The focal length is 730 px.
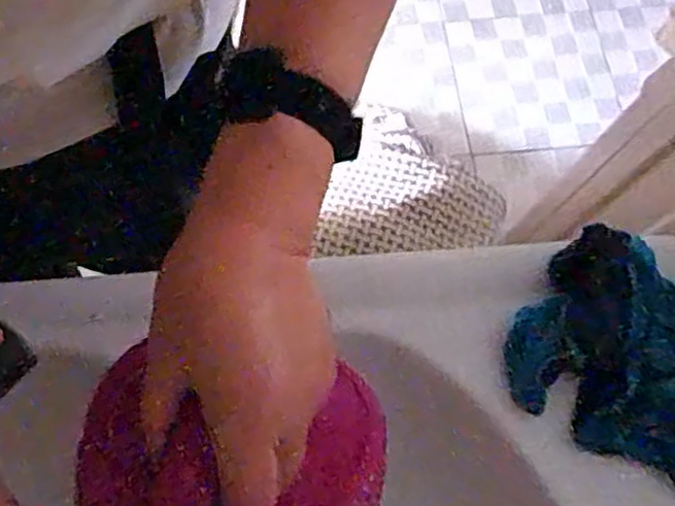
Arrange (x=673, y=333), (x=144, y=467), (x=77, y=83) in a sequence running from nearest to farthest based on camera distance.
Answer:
1. (x=144, y=467)
2. (x=77, y=83)
3. (x=673, y=333)

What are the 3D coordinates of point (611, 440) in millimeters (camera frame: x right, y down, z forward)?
(163, 112, 493)

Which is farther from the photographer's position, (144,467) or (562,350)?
(562,350)

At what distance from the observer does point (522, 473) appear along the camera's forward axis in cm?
49.3

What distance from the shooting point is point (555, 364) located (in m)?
0.503

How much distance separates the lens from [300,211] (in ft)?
1.107

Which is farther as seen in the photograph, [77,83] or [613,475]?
[613,475]

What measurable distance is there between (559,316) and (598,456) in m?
0.086

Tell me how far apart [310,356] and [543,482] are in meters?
0.223

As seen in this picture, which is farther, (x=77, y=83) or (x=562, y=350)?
(x=562, y=350)

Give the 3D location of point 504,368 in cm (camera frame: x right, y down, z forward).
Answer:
(10.5, 7.3, 50.8)

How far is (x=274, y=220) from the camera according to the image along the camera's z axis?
332mm

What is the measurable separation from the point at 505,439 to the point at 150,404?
0.829ft

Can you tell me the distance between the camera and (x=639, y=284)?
48.6cm

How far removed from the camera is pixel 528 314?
1.676ft

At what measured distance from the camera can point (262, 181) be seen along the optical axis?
1.076 ft

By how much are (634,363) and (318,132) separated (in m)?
0.272

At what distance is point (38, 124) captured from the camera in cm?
37.8

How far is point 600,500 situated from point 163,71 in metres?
0.367

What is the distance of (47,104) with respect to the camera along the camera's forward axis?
14.54 inches

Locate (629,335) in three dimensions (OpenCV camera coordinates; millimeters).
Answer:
(175, 48, 489)

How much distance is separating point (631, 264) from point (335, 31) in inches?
9.75

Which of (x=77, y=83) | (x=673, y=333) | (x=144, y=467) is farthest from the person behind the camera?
(x=673, y=333)
